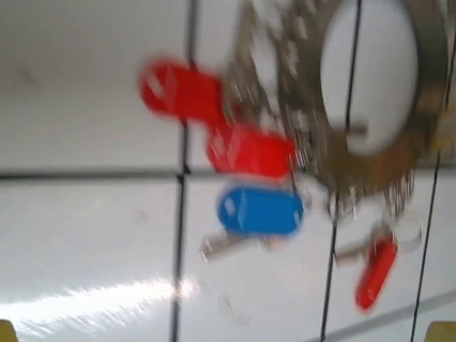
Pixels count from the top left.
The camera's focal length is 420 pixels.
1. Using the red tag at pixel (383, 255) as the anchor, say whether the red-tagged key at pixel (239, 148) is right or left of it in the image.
left
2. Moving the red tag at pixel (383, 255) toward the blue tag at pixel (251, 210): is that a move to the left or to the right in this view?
left
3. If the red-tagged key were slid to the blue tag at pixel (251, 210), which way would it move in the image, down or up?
down
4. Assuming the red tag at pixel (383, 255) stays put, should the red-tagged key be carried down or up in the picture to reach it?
down
